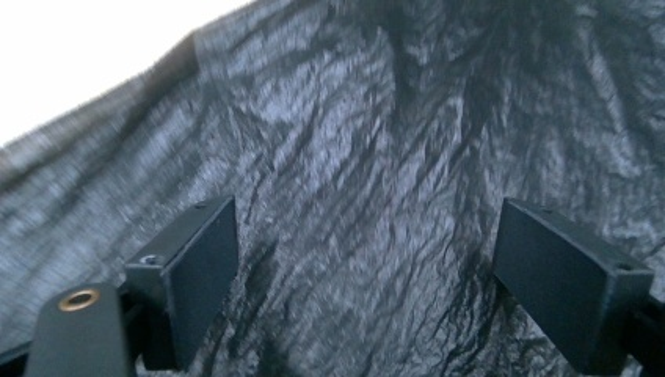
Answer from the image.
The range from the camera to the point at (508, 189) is 111 millimeters.
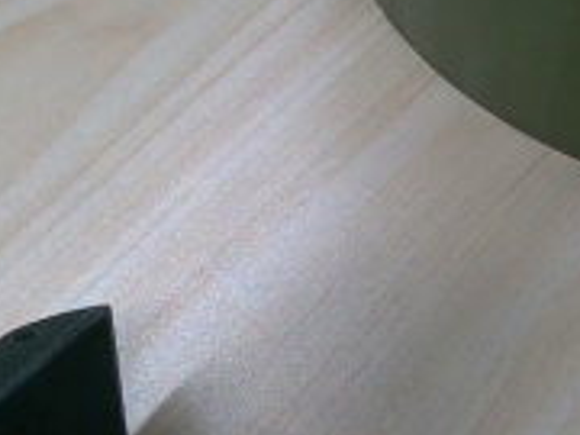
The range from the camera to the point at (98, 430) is 80 millimeters.
